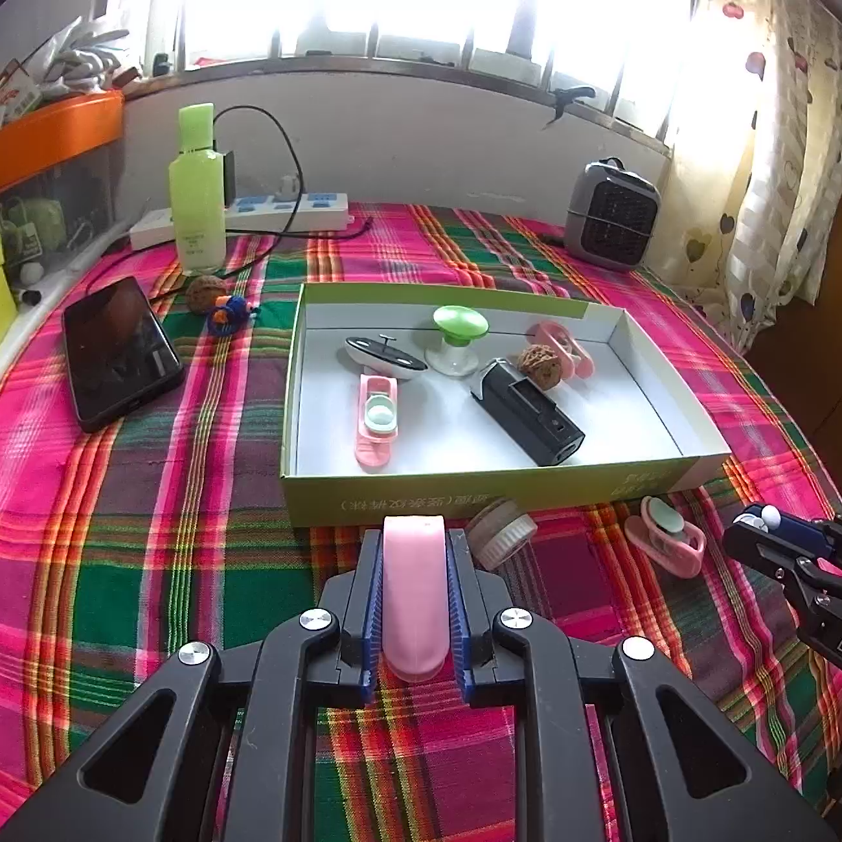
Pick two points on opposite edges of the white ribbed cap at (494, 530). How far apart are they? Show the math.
Actual size ~ 2.1 cm
Endpoints: (479, 512), (514, 553)
Apparent size = sqrt((514 - 479)**2 + (553 - 512)**2) = 54 px
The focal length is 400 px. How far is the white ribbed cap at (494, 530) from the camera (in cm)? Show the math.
Depth = focal length * actual size / apparent size = 400 * 2.1 / 54 = 15.6 cm
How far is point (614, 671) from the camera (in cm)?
6.3
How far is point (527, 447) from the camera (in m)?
0.199
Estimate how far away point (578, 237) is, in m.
0.407
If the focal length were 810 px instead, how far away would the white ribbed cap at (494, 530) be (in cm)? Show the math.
Depth = focal length * actual size / apparent size = 810 * 2.1 / 54 = 31.5 cm
